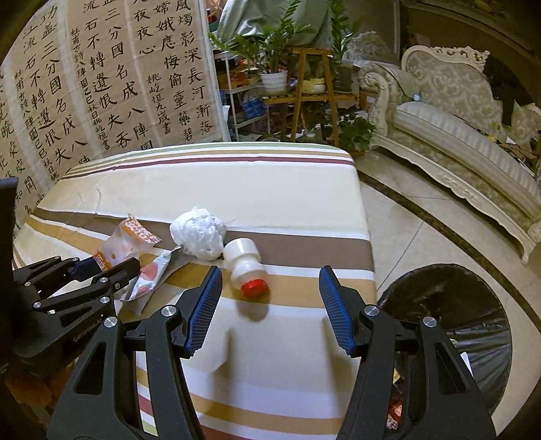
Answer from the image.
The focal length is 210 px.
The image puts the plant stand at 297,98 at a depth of 98 cm.
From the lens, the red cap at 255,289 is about 13 cm away.
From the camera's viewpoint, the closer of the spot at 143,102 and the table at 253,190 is the table at 253,190.
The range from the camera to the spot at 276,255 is 17 cm.
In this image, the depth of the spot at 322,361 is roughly 10 cm.
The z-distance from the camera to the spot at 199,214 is 16 cm.
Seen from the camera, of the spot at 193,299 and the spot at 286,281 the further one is the spot at 286,281.
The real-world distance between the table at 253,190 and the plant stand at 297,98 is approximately 98 cm.
